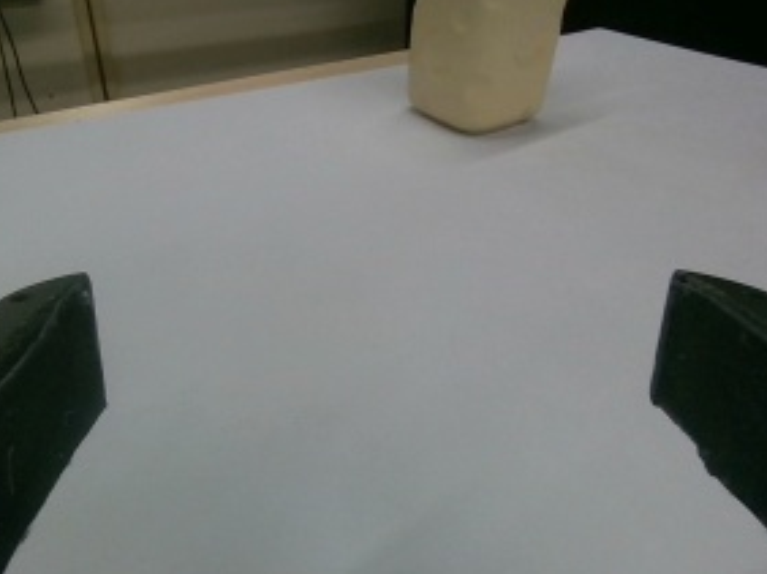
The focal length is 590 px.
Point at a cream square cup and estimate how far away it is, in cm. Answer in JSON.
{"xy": [488, 6], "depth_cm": 36.3}
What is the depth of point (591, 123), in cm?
43.9
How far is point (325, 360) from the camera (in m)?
0.23
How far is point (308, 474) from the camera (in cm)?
18.6
